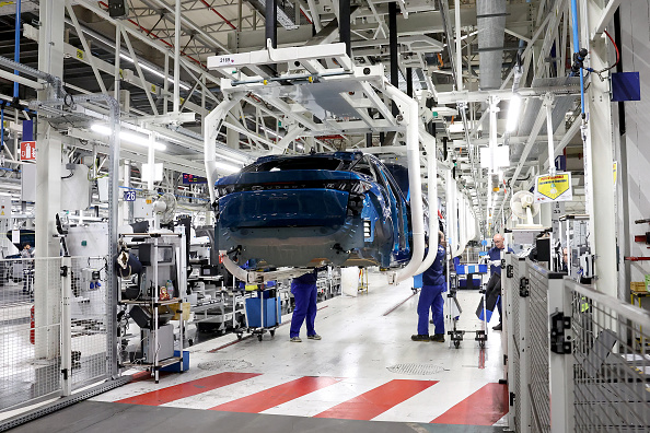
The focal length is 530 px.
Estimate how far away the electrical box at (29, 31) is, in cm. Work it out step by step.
Opposite edges: (23, 23), (36, 42)
Actual size ≈ 32.4 cm
Apparent size = √((36 − 23)² + (42 − 23)²) = 23 px
Depth = focal length × actual size ÷ apparent size = 530 × 32.4 ÷ 23 = 746.6 cm
